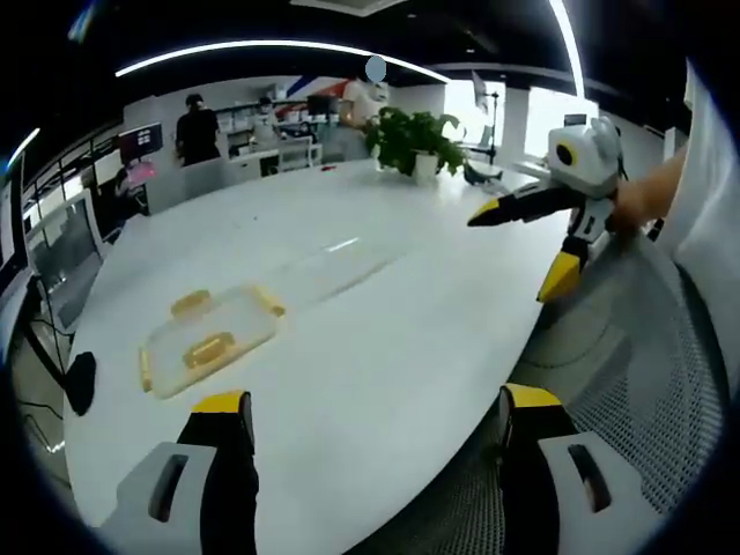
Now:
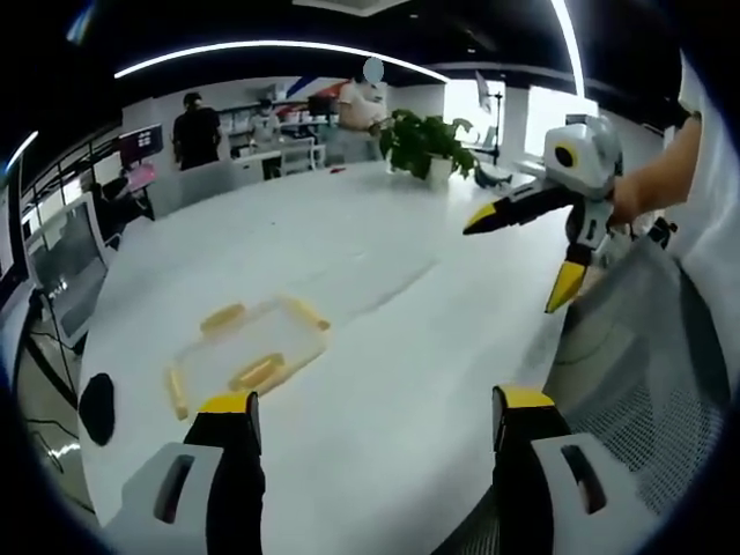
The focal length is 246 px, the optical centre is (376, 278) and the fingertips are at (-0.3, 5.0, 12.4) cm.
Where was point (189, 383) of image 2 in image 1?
[155, 360]
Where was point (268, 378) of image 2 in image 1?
[220, 356]
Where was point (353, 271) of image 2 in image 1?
[321, 261]
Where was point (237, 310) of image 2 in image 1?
[202, 295]
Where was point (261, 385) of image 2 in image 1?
[214, 362]
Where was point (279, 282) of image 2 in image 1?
[254, 273]
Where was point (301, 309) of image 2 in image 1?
[259, 295]
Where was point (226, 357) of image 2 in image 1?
[188, 337]
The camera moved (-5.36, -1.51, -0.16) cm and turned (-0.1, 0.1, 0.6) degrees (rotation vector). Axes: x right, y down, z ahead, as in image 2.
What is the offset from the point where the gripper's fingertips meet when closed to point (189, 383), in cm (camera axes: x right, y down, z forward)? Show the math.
Same point in image 1: (155, 360)
Lens distortion: too large to triangulate
Depth ≈ 19.1 cm
Right of the camera ≈ -20.4 cm
Down from the camera ≈ 11.5 cm
From the fingertips = (right, down, depth) - fingertips = (-20.4, 11.5, 19.1) - (-0.3, 5.0, 12.4) = (-20.1, 6.5, 6.7) cm
Between the fingers? no
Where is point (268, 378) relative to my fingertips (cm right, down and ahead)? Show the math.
Same point in image 1: (220, 356)
Lens distortion: too large to triangulate
Depth ≈ 19.8 cm
Right of the camera ≈ -9.9 cm
Down from the camera ≈ 9.3 cm
From the fingertips = (right, down, depth) - fingertips = (-9.9, 9.3, 19.8) - (-0.3, 5.0, 12.4) = (-9.6, 4.3, 7.4) cm
Between the fingers? no
